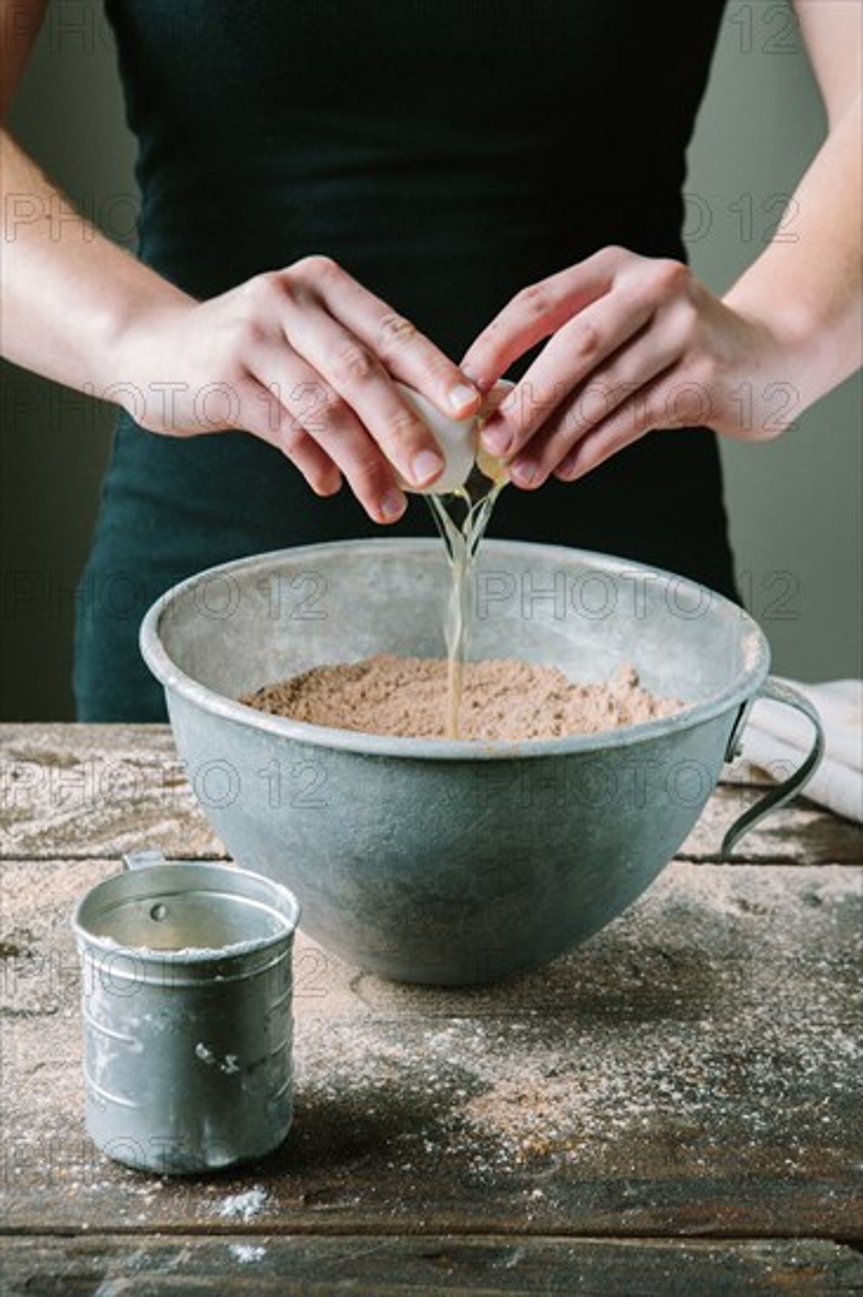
Is it the metal mixing bowl or the tin cup located at (187, 1015) that's larger? The metal mixing bowl
camera to the cracked eggshell located at (449, 444) distance pls 110 cm
How much does the bowl rim measure along its longest side? 24 cm
Grasp planning: width of the cracked eggshell located at (449, 444)? 5 cm
Set the gripper width for the tin cup located at (187, 1015): how wide is it? 7 cm
